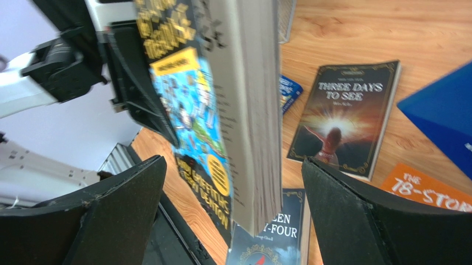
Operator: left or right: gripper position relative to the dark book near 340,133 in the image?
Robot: Left.
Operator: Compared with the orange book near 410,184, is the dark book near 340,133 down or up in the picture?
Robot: Up.
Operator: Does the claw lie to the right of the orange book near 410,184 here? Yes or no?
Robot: No.
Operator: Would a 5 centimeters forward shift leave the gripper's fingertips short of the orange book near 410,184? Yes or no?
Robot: Yes.
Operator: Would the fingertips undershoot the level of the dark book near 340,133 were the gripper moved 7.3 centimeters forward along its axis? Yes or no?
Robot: Yes.
